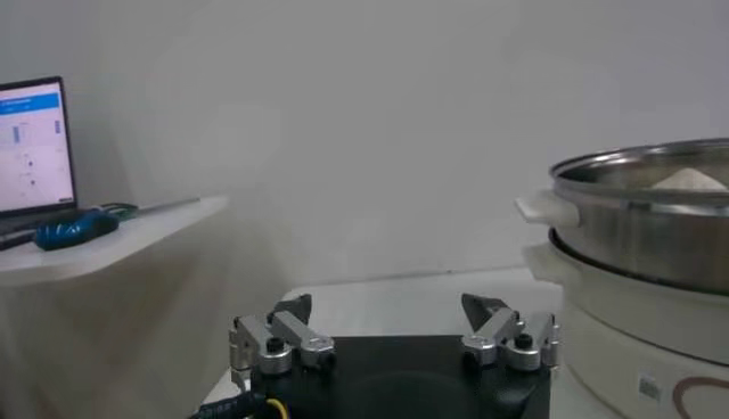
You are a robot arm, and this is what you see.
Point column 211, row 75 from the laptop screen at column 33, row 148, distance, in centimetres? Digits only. 35
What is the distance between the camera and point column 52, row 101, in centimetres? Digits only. 68
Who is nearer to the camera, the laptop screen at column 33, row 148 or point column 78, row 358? laptop screen at column 33, row 148
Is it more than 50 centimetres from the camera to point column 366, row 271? Yes.
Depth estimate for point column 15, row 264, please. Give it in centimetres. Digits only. 37
